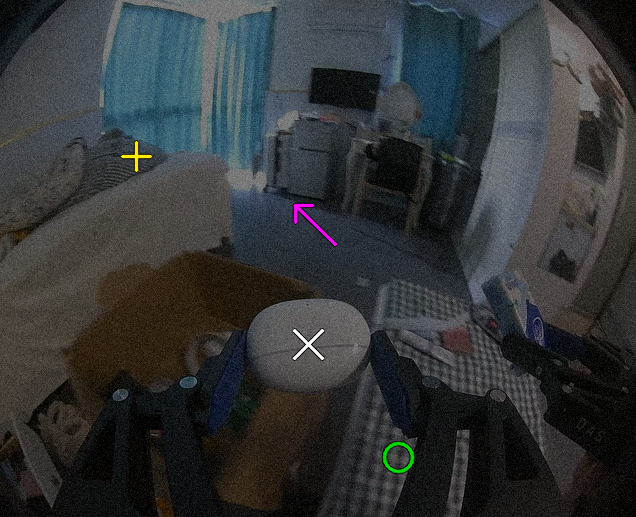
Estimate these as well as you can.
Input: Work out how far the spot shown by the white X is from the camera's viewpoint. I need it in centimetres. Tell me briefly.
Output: 10.0 cm or so.
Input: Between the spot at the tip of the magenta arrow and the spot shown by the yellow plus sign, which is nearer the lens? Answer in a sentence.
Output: It looks like the spot shown by the yellow plus sign is nearer.
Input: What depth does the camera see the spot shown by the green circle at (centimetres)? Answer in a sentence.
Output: The depth is 22.2 cm.
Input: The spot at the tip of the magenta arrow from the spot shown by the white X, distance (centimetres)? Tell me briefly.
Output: roughly 224.0 cm
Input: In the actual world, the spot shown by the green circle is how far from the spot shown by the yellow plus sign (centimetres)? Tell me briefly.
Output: Approximately 152.9 cm.
